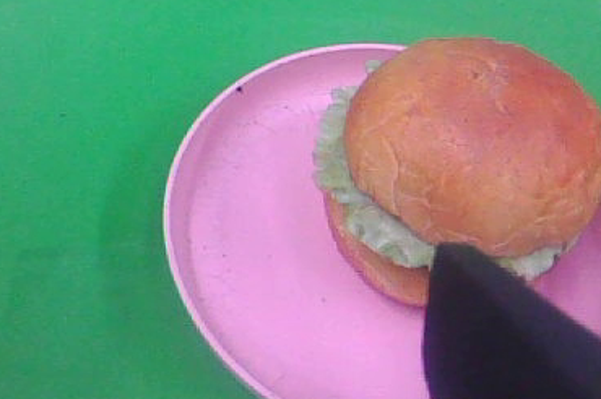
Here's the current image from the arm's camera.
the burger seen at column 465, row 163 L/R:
Right
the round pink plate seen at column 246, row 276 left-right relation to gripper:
Right
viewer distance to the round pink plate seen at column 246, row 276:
36.6 cm
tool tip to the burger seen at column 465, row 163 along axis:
17.5 cm
